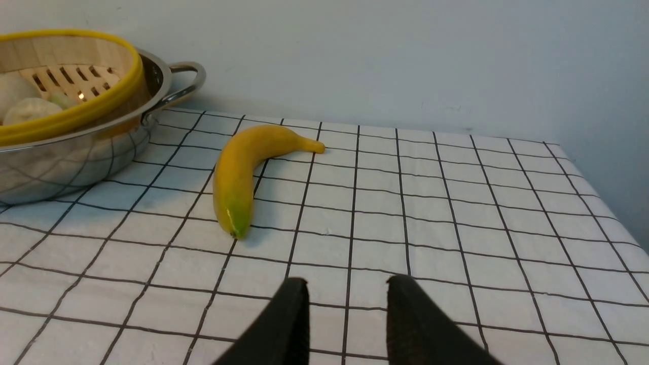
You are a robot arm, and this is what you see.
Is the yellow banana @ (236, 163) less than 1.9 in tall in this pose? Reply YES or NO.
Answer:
YES
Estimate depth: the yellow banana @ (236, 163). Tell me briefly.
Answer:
Depth: 16.6 in.
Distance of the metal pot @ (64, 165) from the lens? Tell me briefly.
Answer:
Estimated at 15.0 in.
